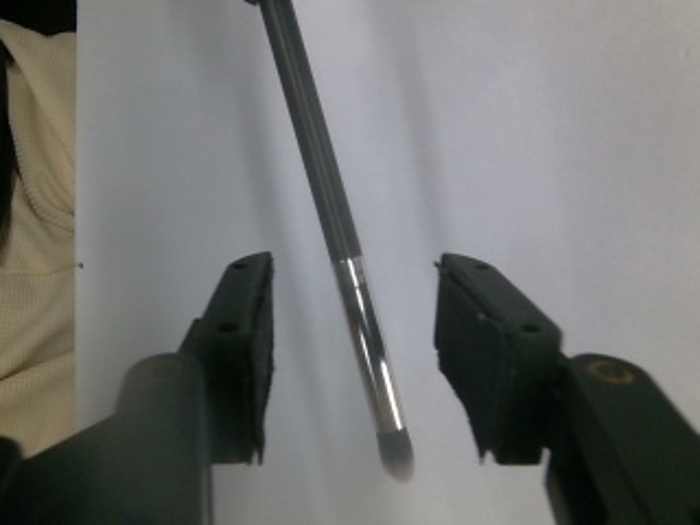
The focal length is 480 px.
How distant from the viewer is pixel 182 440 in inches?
2.15

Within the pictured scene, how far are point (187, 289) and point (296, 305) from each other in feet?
0.129

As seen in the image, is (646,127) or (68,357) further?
(68,357)

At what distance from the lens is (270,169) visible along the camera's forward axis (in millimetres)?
168

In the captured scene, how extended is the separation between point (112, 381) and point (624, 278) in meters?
0.184

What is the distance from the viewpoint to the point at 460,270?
0.303 ft

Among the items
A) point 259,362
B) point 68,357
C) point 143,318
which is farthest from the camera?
point 68,357

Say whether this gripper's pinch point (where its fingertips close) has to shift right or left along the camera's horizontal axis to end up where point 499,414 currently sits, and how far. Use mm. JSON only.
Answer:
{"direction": "right", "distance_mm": 22}

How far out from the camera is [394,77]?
170 millimetres

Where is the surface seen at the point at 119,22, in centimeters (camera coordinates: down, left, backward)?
(-8.8, 8.4, -16.6)

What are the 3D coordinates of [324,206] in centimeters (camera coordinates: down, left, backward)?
(-1.3, 0.6, -10.9)

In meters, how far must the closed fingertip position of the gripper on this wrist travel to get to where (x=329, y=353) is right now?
0.060

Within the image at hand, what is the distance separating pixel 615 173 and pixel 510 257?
4.7 cm

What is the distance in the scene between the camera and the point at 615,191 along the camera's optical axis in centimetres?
17.3

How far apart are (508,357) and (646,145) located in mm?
142

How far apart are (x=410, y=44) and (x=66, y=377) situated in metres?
0.238

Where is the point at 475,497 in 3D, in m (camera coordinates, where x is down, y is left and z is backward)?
(0.081, -0.043, -0.167)

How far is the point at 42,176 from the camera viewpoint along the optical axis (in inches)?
9.96

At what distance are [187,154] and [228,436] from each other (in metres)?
0.121

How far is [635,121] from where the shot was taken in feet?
0.571

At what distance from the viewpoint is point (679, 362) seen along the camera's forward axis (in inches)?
6.78

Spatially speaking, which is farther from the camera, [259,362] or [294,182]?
[294,182]

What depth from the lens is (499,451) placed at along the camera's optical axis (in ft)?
0.248

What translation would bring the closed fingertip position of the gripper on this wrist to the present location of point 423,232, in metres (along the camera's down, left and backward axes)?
(-0.017, -0.025, -0.057)

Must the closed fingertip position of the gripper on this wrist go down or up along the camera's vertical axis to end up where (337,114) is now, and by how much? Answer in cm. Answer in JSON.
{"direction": "up", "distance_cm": 5.9}

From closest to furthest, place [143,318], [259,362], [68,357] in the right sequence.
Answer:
[259,362] → [143,318] → [68,357]
